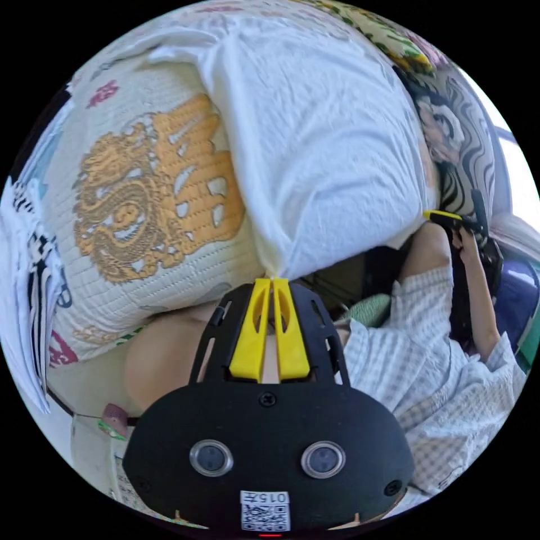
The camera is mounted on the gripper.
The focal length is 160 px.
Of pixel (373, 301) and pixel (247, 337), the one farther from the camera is pixel (373, 301).
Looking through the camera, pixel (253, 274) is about 19 centimetres away.
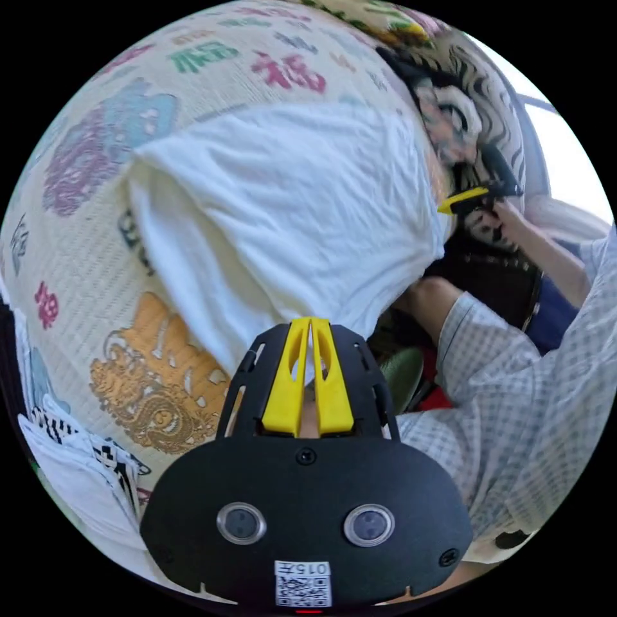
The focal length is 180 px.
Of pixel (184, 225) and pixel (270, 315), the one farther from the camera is pixel (270, 315).
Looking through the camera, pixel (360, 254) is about 24 centimetres away.
